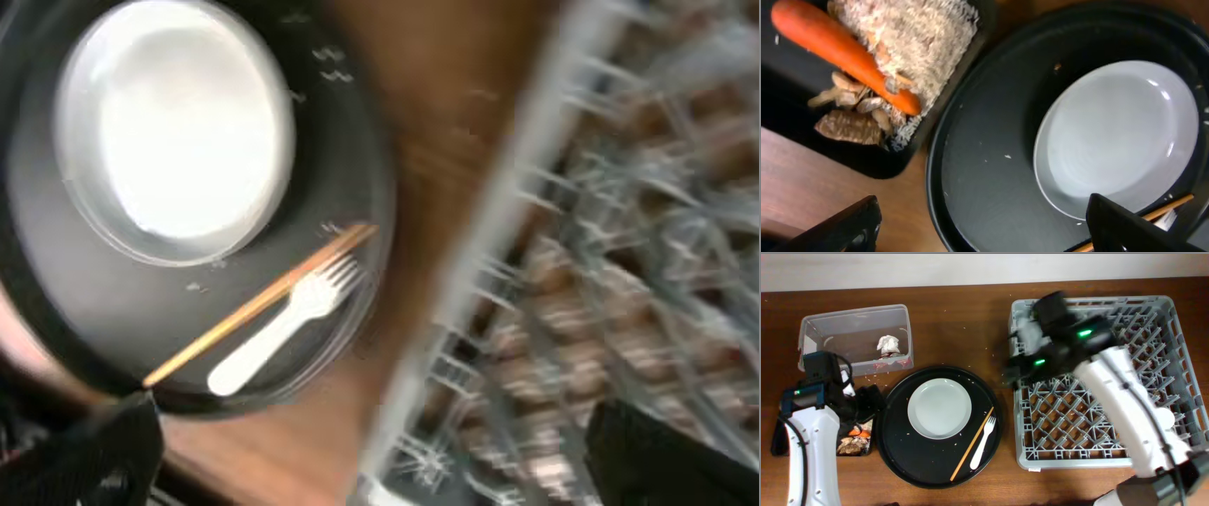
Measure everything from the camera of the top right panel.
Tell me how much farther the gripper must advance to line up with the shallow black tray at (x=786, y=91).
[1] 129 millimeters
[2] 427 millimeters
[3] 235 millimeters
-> [1] 129 millimeters
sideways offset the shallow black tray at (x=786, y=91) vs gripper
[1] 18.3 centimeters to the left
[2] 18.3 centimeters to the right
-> [1] 18.3 centimeters to the left
